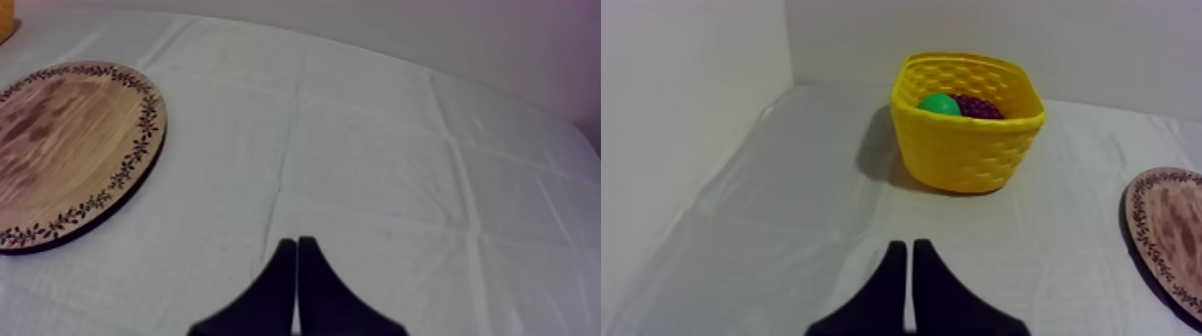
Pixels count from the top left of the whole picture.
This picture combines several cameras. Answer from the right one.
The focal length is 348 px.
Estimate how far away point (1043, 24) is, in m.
0.59
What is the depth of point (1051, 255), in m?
0.35
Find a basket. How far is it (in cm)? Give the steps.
Location: (967, 148)
Edges: (893, 122), (1044, 122)
Span in the image = 1044 - 893 = 151 px
Physical span: about 17.6 cm
Depth = focal length * physical span / span in the image = 348 * 17.6 / 151 = 40.6 cm
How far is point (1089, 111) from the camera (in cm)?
63.3
